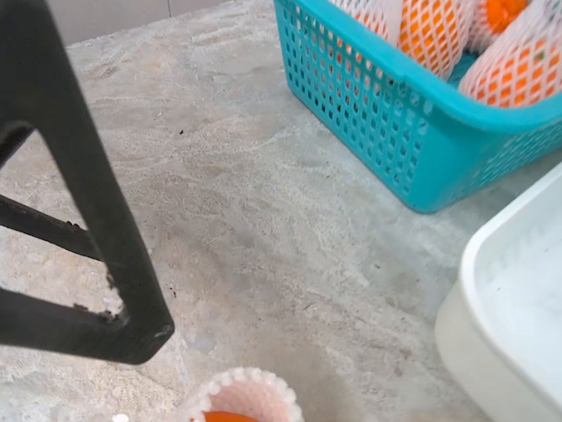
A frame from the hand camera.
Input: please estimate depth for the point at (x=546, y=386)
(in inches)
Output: 6.4 inches.
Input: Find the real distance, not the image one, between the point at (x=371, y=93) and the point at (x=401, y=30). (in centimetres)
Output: 12.1 centimetres.
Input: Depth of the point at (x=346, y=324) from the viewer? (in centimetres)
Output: 24.7 centimetres.
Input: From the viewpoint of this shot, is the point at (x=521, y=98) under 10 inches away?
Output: No.
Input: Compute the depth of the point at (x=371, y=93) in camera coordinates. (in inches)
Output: 11.2 inches.
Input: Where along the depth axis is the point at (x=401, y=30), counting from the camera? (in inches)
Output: 14.7 inches.
